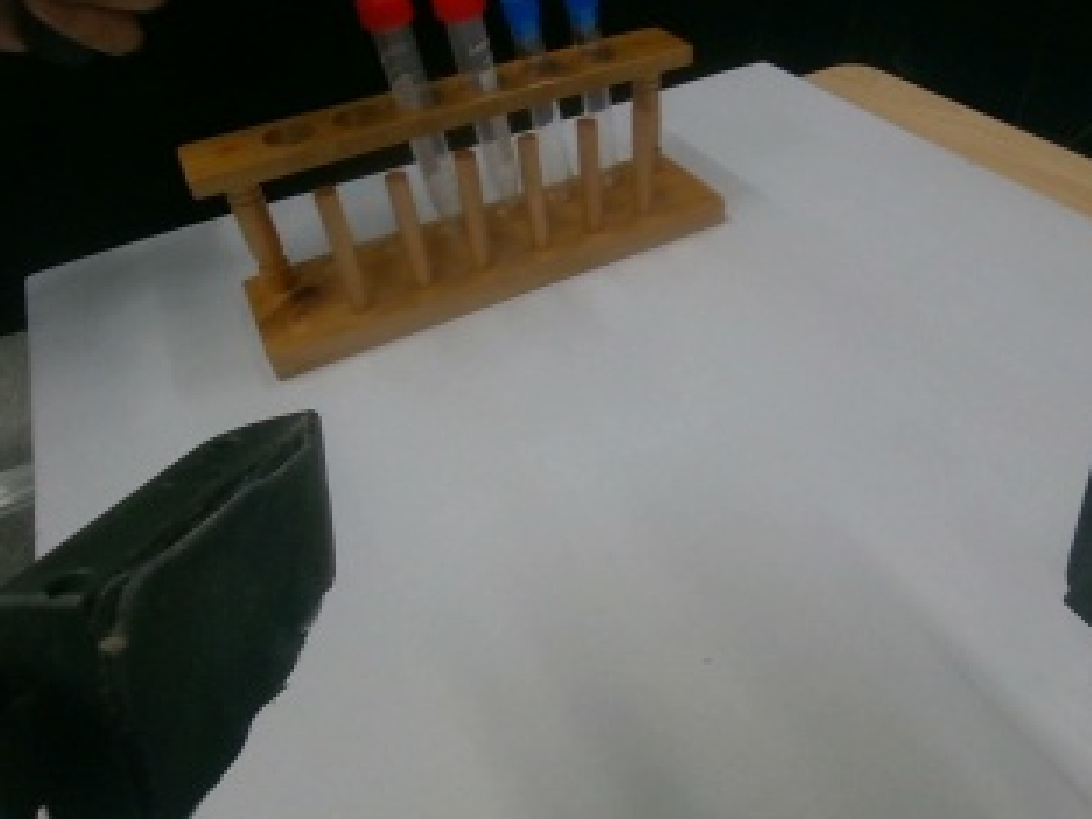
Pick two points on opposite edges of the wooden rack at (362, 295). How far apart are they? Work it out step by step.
Real size ≈ 20.7 cm
Edges: (256, 254), (661, 119)
Apparent size = sqrt((661 - 256)^2 + (254 - 119)^2) = 427 px
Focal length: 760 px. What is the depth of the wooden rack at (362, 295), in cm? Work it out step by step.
Depth = focal length * real size / apparent size = 760 * 20.7 / 427 = 36.8 cm
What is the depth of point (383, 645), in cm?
24.3
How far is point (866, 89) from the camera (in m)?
0.58
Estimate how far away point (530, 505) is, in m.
0.28
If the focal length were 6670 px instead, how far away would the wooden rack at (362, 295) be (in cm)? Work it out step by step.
Depth = focal length * real size / apparent size = 6670 * 20.7 / 427 = 323.3 cm
